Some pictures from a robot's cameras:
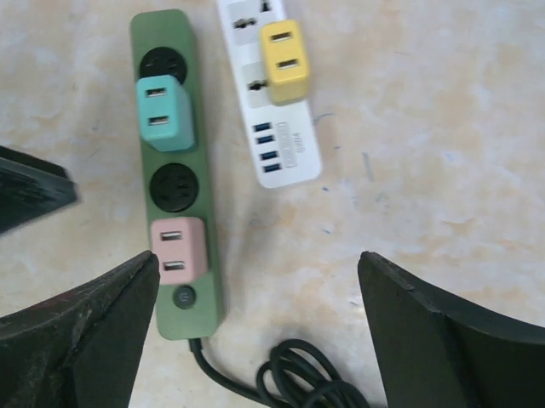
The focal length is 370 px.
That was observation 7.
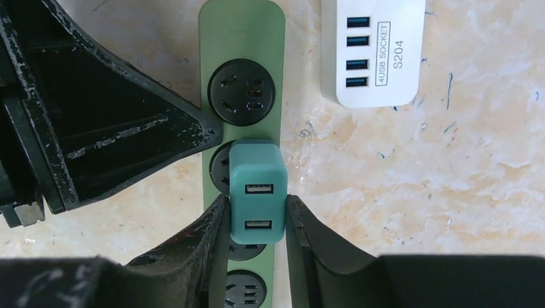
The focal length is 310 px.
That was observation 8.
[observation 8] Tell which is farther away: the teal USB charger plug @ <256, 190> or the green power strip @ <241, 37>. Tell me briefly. The green power strip is further away.
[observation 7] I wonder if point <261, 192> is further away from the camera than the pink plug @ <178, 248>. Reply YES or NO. YES
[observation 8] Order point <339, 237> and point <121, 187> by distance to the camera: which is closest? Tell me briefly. It's point <339, 237>.
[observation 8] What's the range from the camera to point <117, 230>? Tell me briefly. It's 219 mm away.
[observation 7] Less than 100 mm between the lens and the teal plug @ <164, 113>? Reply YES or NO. NO
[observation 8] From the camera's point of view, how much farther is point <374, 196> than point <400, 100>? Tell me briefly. About 53 mm.
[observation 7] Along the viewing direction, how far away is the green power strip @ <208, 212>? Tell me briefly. About 271 mm.
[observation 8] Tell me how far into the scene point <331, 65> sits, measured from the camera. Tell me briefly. Somewhere near 177 mm.
